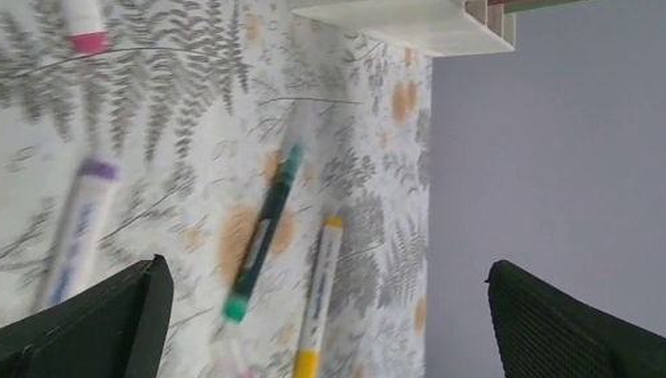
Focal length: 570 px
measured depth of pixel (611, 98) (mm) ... 632
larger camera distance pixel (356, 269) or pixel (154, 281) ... pixel (356, 269)
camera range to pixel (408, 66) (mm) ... 565
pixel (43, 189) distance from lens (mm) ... 199
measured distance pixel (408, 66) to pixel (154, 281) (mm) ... 468
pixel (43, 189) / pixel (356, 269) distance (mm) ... 298
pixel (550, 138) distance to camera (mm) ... 660
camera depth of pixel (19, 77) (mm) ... 190
